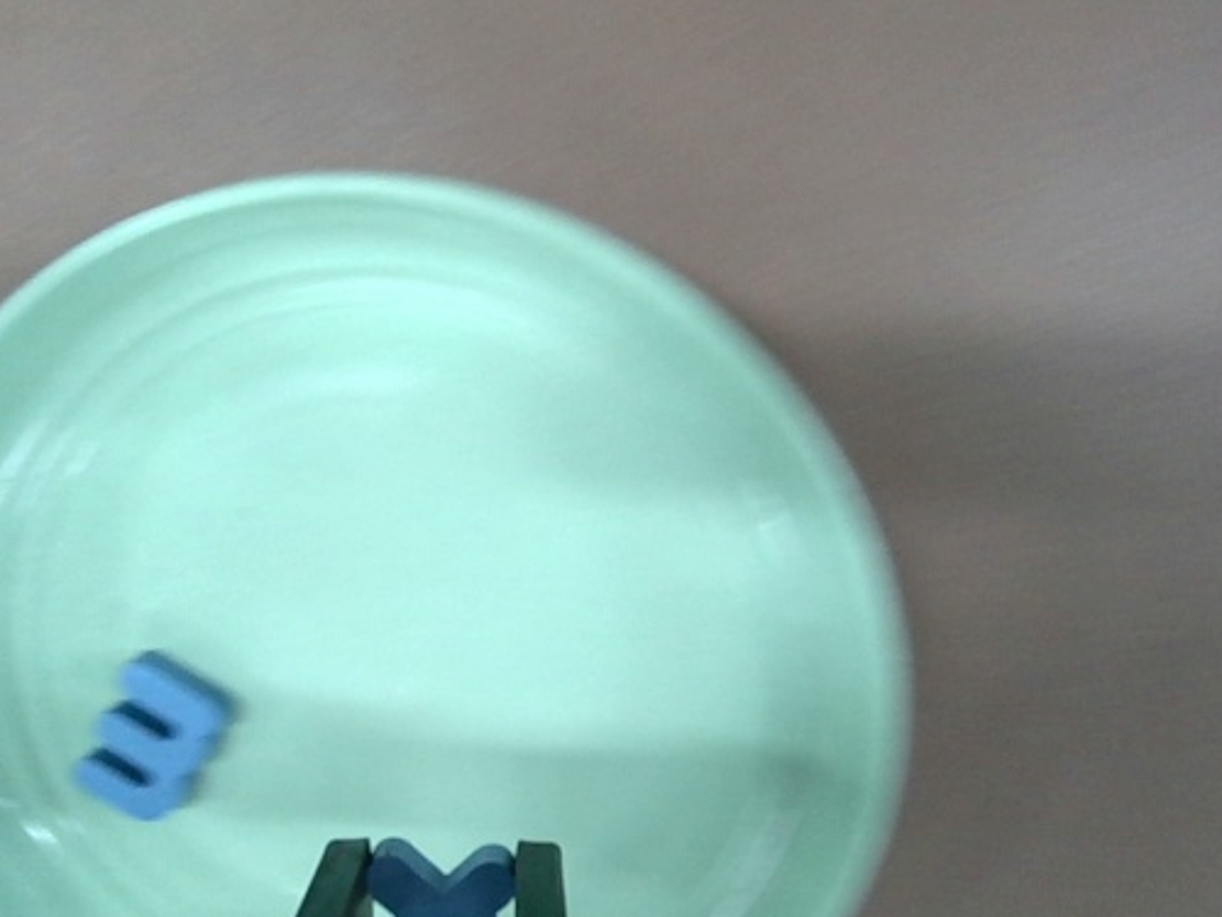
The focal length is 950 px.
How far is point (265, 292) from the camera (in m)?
0.179
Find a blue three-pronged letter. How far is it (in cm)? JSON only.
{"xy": [157, 734], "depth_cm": 20.5}
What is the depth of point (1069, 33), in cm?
16.2
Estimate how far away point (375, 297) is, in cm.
17.9
